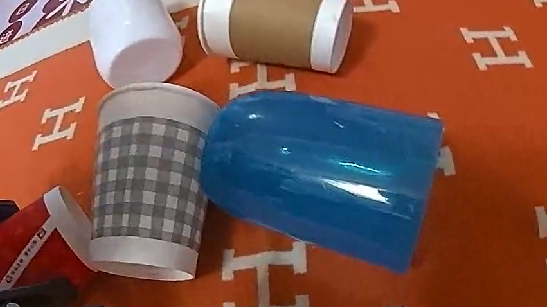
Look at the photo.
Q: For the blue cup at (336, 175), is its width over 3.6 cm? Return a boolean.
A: true
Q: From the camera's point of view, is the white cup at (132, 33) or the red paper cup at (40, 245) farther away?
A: The white cup is deeper.
